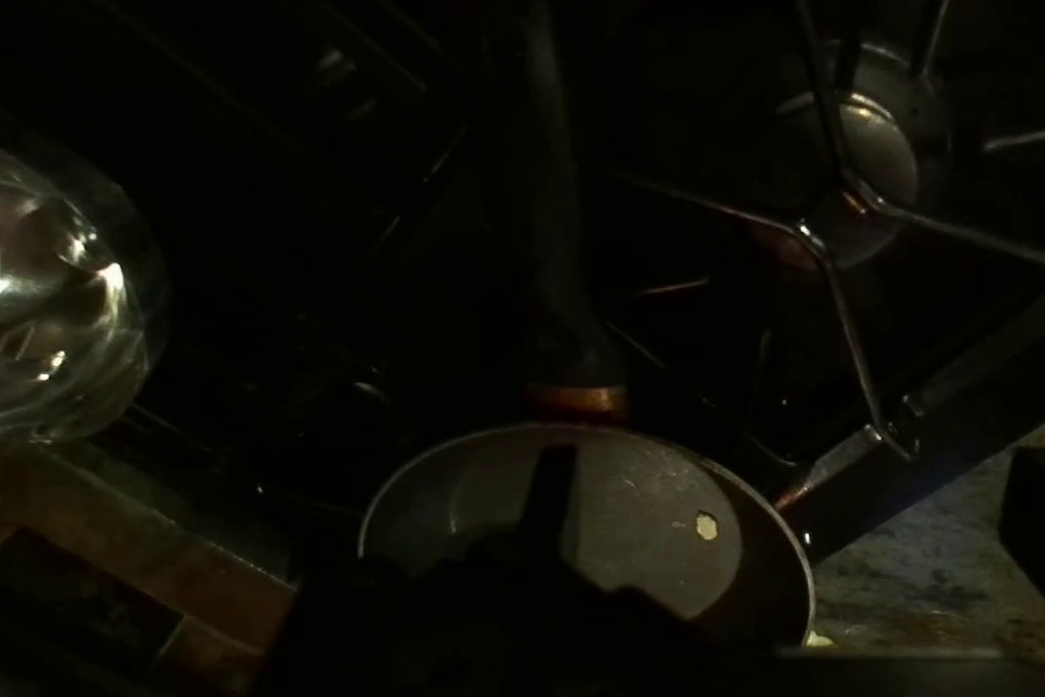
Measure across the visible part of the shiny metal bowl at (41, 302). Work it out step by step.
True span: about 10.6 cm
Opposite edges: (54, 148), (54, 438)
Span in pixels = 438 - 148 = 290 px
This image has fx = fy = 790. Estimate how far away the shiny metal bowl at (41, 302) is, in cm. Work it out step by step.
Distance = focal length * true span / span in pixels = 790 * 10.6 / 290 = 28.9 cm
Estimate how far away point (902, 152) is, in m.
0.296
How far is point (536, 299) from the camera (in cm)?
25.3
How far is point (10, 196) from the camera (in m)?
0.268
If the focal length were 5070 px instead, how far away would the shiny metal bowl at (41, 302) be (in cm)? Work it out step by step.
Distance = focal length * true span / span in pixels = 5070 * 10.6 / 290 = 185.3 cm
